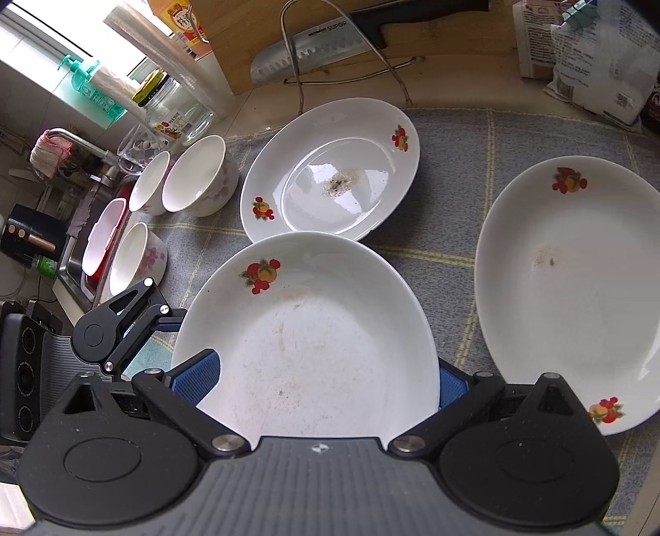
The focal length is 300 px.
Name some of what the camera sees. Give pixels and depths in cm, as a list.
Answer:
- knife rack (330, 54): 25.6 cm
- sink (70, 256): 85.5 cm
- checked cloth (454, 136): 23.7 cm

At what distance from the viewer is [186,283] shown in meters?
0.352

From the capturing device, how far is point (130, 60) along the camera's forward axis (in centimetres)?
56.4

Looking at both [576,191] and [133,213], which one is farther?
[133,213]

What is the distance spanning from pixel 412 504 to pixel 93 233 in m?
0.895

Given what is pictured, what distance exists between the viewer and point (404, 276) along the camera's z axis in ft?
0.730

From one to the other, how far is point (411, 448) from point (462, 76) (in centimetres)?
35.1

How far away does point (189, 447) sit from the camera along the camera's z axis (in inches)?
2.07

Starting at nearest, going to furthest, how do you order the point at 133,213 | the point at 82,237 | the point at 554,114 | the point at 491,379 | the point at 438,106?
the point at 491,379, the point at 554,114, the point at 438,106, the point at 133,213, the point at 82,237

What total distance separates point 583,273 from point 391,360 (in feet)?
0.503

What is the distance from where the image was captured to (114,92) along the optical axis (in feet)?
1.363

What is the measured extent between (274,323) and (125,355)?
114 millimetres

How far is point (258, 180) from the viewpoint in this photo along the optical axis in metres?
0.306

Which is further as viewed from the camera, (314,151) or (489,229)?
(314,151)

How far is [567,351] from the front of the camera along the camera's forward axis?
147 millimetres

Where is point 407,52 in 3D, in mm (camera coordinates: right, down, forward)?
(83, -220, 225)

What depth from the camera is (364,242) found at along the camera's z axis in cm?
25.0

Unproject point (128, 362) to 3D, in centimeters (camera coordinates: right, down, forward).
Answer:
(-13.5, 5.7, 18.2)
